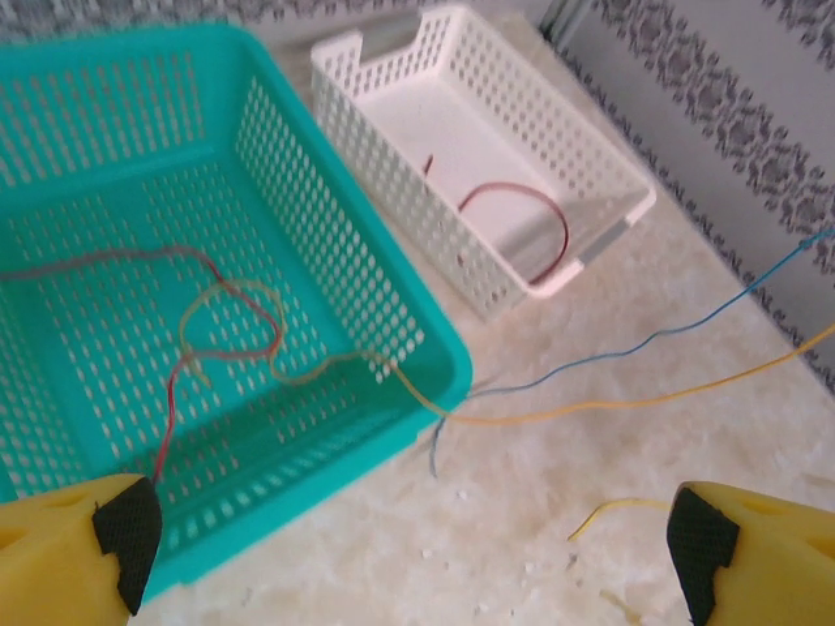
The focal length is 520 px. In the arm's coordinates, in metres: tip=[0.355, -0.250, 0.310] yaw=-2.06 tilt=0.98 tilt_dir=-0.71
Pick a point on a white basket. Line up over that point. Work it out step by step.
White basket: pixel (392, 144)
Where the gripper would land: (272, 566)
Error right in the image: about 0.048 m
Error up in the image: about 0.311 m
Image right, in the arm's axes = (cos(yaw), sin(yaw)) = (cos(-2.06), sin(-2.06)) = (-0.470, -0.883)
Image up, in the arm's axes = (-sin(yaw), cos(yaw)) = (0.883, -0.470)
Move = error right * image right + error up * image up = 0.048 * (-0.470, -0.883) + 0.311 * (0.883, -0.470) = (0.252, -0.189) m
New position = tip + move = (0.355, -0.250) + (0.252, -0.189) = (0.607, -0.439) m
Distance to move = sqrt(0.252^2 + (-0.189)^2) = 0.315 m
Lined up already (within 0.02 m)? 0.315 >= 0.02, so no
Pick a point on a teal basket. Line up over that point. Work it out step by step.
Teal basket: pixel (326, 196)
Where the gripper would land: (272, 566)
Error right in the image: about 0.000 m
Error up in the image: about 0.244 m
Image right, in the arm's axes = (cos(yaw), sin(yaw)) = (cos(-2.06), sin(-2.06)) = (-0.470, -0.883)
Image up, in the arm's axes = (-sin(yaw), cos(yaw)) = (0.883, -0.470)
Move = error right * image right + error up * image up = 0.000 * (-0.470, -0.883) + 0.244 * (0.883, -0.470) = (0.215, -0.115) m
New position = tip + move = (0.355, -0.250) + (0.215, -0.115) = (0.570, -0.365) m
Distance to move = sqrt(0.215^2 + (-0.115)^2) = 0.244 m
Lined up already (within 0.02 m)? 0.244 >= 0.02, so no
